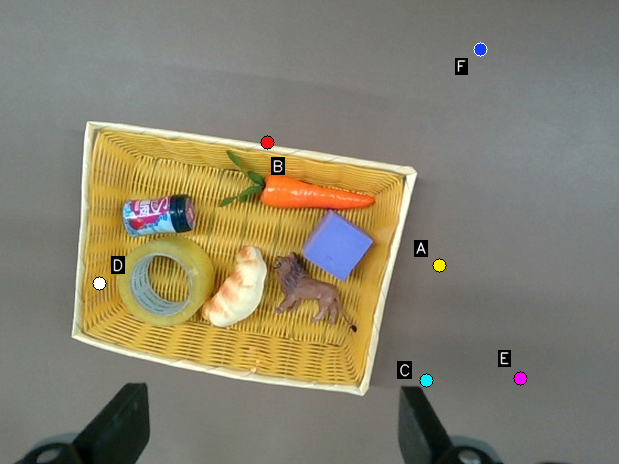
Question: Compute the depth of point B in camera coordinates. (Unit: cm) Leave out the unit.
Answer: 55.9

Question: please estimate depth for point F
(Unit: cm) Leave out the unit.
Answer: 53.5

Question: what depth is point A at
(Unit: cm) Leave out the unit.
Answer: 57.3

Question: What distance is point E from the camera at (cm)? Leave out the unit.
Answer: 59.0

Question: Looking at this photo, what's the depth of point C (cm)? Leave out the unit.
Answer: 59.5

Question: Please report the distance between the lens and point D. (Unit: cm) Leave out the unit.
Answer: 56.0

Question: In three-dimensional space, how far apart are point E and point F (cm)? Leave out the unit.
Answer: 44.4

